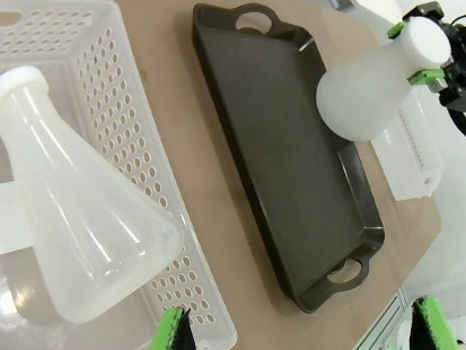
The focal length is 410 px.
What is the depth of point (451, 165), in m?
1.618
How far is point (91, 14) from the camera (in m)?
0.276
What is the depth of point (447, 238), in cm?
170.3
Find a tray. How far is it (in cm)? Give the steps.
Location: (302, 174)
Opposite edges: (242, 6), (344, 290)
Apparent size = sqrt((344 - 242)^2 + (290 - 6)^2) = 302 px
Actual size: about 40.3 cm
Distance from the camera = focal length * actual size / apparent size = 410 * 40.3 / 302 = 54.7 cm
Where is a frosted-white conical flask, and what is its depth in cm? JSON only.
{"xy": [104, 238], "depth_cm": 23.4}
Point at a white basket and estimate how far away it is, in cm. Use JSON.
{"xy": [72, 36], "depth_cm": 29.1}
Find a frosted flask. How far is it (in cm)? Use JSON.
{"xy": [360, 93], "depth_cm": 44.3}
